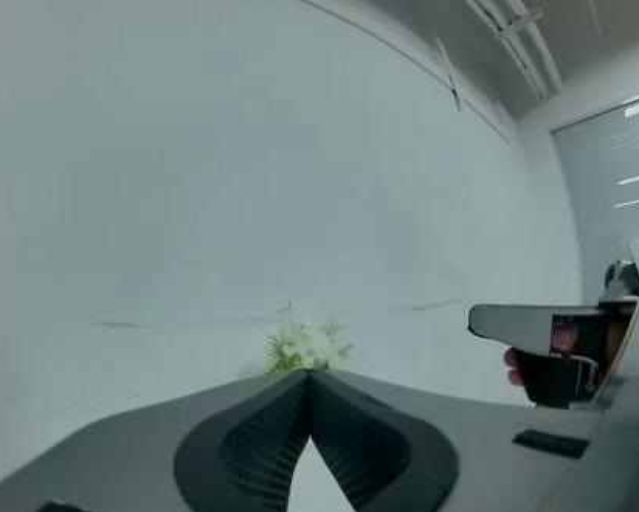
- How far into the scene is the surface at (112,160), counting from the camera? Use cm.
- Estimated at 38.6 cm.
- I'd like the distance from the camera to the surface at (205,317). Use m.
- Roughly 0.448 m from the viewpoint.
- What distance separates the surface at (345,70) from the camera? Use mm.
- That's 752 mm.
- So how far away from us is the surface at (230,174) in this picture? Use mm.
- Its depth is about 514 mm.
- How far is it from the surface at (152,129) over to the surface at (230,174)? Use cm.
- It comes to 22.0 cm.
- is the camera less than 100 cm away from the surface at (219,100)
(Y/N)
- Y
